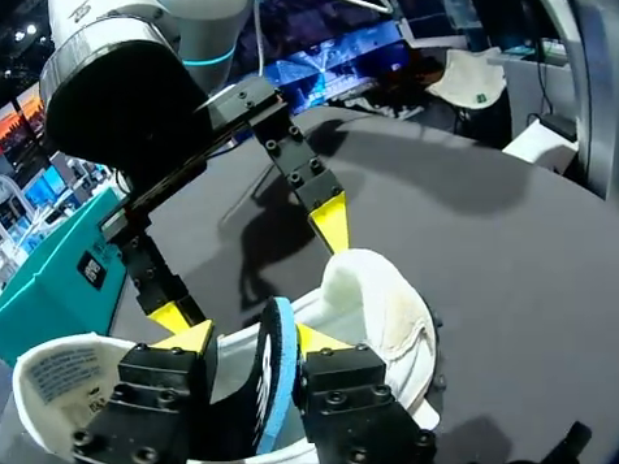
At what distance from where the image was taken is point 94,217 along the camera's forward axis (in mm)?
398

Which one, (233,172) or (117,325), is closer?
(117,325)

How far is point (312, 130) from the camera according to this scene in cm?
64.2

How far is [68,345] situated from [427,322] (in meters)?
0.14

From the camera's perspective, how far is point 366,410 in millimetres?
64

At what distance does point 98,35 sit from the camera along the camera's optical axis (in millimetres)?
60

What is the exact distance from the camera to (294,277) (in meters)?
0.28

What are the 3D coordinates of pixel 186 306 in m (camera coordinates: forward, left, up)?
(0.142, 0.069, -0.043)

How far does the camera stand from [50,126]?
0.07m

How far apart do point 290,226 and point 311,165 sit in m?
0.22

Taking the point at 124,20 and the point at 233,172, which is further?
the point at 233,172

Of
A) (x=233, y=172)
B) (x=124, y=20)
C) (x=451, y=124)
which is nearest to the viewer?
(x=124, y=20)

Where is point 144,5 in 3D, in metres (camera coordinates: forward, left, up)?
(0.108, 0.099, 0.149)

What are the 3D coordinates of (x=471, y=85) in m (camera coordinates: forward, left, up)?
(1.485, -1.187, 0.989)

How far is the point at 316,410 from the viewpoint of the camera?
0.07 meters

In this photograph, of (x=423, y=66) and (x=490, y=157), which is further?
(x=423, y=66)

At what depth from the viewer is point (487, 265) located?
0.20m

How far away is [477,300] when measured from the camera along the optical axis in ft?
0.59

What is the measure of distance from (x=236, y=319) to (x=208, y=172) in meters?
0.58

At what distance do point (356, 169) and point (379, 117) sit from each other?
219 mm

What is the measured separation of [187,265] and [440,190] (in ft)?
1.17

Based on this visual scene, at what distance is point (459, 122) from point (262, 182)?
203.3 cm

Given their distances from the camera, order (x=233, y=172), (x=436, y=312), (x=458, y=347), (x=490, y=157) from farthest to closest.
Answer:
(x=233, y=172), (x=490, y=157), (x=436, y=312), (x=458, y=347)
